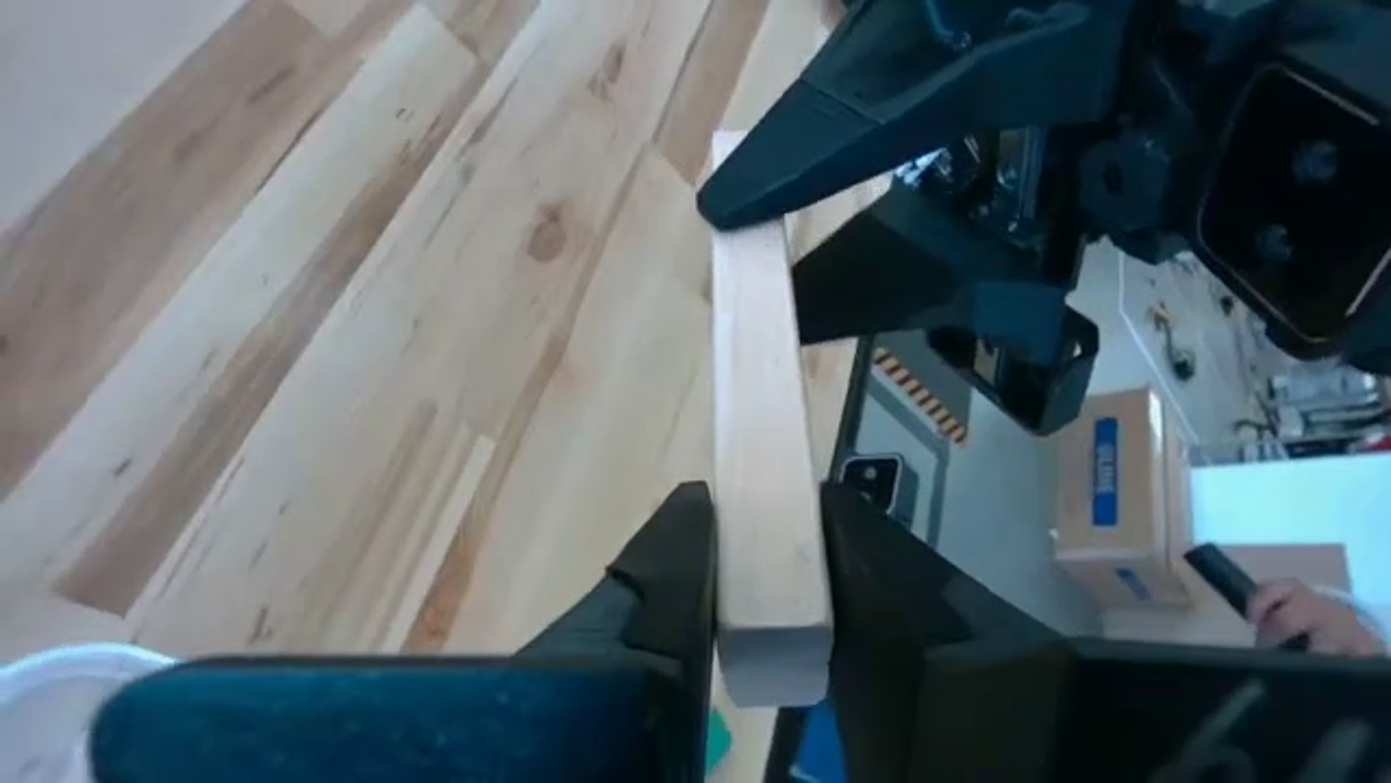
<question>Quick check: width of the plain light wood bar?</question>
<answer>0.014m</answer>
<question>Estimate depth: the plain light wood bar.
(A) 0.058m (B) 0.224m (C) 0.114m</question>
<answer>C</answer>
